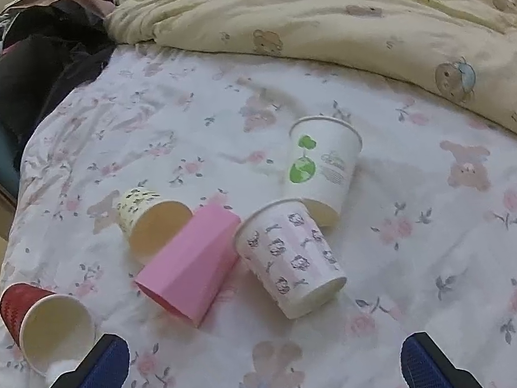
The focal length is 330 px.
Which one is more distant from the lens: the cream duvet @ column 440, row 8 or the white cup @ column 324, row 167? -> cream duvet
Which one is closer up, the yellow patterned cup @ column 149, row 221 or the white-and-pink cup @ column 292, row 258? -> white-and-pink cup
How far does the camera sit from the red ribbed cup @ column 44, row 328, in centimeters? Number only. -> 27.1
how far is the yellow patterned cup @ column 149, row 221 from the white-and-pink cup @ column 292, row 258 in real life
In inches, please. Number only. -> 5.5
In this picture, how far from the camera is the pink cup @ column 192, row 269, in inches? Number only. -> 10.1
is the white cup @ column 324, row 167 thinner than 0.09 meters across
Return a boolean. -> True
